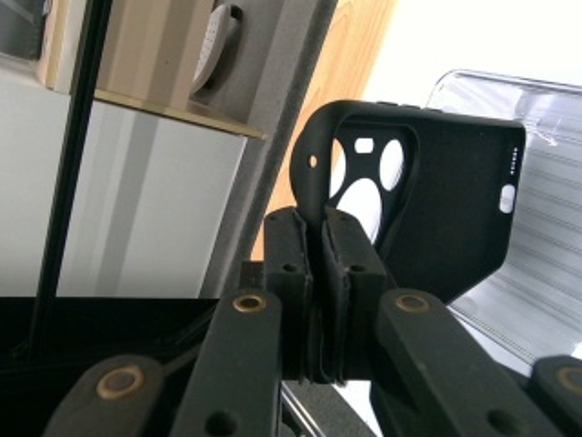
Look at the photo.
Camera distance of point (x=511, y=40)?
9.5 in

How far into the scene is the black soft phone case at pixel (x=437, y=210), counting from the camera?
6.0 in

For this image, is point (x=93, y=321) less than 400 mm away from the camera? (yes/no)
no

